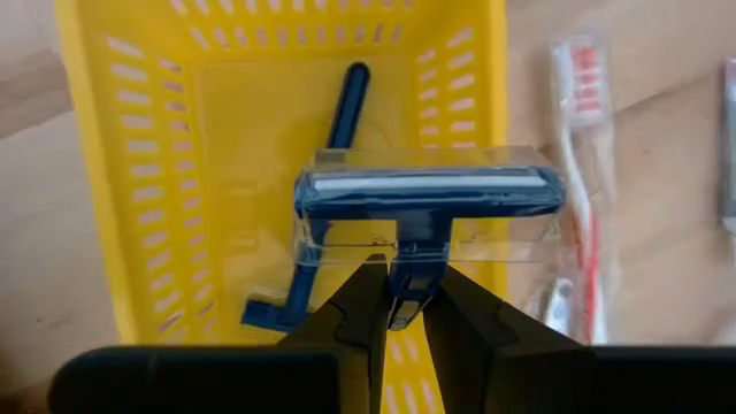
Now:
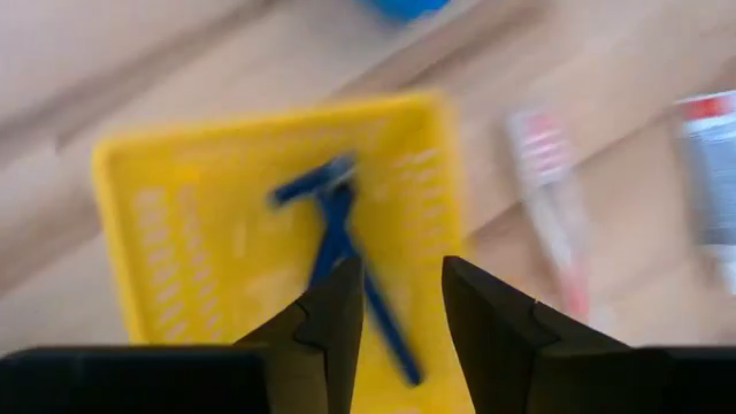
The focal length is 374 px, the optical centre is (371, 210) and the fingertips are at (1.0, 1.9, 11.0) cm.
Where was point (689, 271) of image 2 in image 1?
[704, 242]
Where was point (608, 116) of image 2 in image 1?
[660, 61]
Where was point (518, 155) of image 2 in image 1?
[558, 88]
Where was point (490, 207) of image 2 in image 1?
[523, 136]
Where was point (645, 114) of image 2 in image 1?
[695, 68]
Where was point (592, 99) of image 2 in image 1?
[646, 41]
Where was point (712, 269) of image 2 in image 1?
[727, 243]
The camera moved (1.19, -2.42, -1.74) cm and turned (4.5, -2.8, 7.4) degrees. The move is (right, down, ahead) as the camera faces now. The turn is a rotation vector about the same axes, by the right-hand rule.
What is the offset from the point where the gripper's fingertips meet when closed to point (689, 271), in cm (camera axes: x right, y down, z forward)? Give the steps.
In image 1: (704, 242)
Lens distortion: small
Corrected for the turn = (704, 242) rotated by (-4.5, 2.8, -7.4) degrees = (744, 227)
Disparity in x = 744 − 689 = 55 px
Pixels from centre = 744 − 371 = 373 px
Depth = (focal length × move right − pixels from centre × move ahead) ÷ disparity = (374 × 1.19 − 373 × (-1.74)) ÷ 55 = (445.06 − (-649.02)) ÷ 55 = 1094.08 ÷ 55 = 19.9 cm
Right of the camera ≈ 17.2 cm
Down from the camera ≈ 3.3 cm
From the fingertips = (right, down, depth) − fingertips = (17.2, 3.3, 19.9) − (1.0, 1.9, 11.0) = (16.2, 1.4, 8.9) cm
If I closed now, would that point be between the fingertips? no
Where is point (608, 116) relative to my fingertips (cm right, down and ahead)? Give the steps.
In image 1: (660, 61)
Lens distortion: small
Corrected for the turn = (660, 61) rotated by (-4.5, 2.8, -7.4) degrees = (660, 52)
Disparity in y = 52 − 116 = -64 px
Pixels from centre = 52 − 210 = -158 px
Depth = (focal length × move down − pixels from centre × move ahead) ÷ disparity = (374 × (-2.42) − (-158) × (-1.74)) ÷ (-64) = (-905.08 − 274.92) ÷ (-64) = -1180 ÷ (-64) = 18.4 cm
Right of the camera ≈ 11.9 cm
Down from the camera ≈ -4.7 cm
From the fingertips = (right, down, depth) − fingertips = (11.9, -4.7, 18.4) − (1.0, 1.9, 11.0) = (10.9, -6.6, 7.4) cm
If I closed now, would that point be between the fingertips? no
